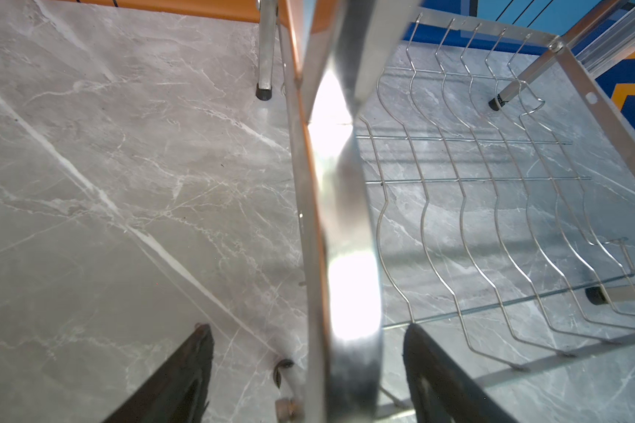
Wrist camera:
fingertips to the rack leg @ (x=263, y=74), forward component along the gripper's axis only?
19.5 centimetres

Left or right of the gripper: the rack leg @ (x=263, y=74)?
left

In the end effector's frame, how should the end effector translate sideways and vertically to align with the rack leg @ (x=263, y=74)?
4.0 centimetres to the left, 8.0 centimetres up

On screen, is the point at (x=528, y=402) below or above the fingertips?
below

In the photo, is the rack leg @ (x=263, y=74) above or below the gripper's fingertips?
above

